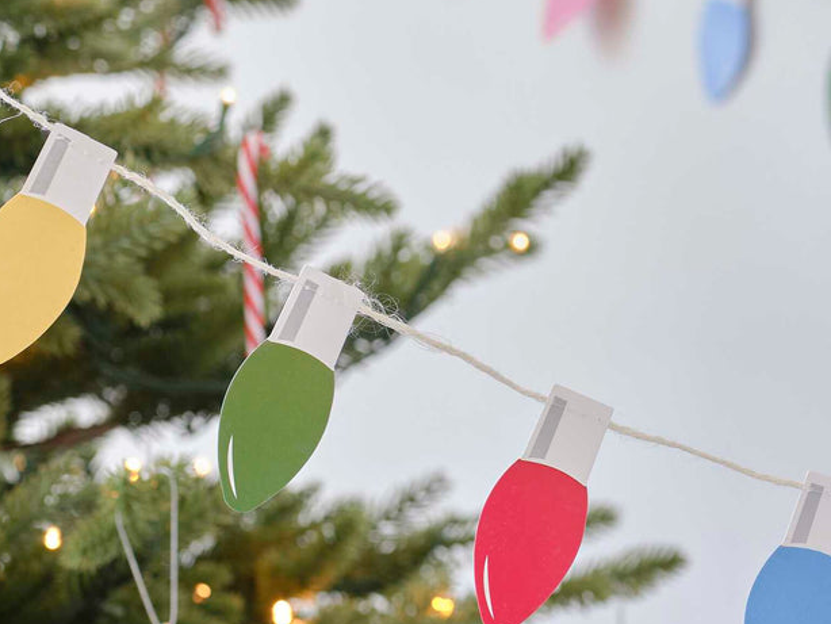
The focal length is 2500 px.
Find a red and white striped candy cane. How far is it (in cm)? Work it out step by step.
Location: (251, 236)
Opposite edges: (249, 133), (255, 349)
Size in the image = √((255 − 249)² + (349 − 133)²) = 216 px
Real size ≈ 9.2 cm
Distance = focal length × real size ÷ size in the image = 2500 × 9.2 ÷ 216 = 106.5 cm
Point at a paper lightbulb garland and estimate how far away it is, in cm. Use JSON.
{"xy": [536, 513], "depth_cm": 88.2}
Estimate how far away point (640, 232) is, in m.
1.480
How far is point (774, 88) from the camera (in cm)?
139.8
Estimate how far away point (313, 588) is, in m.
1.104
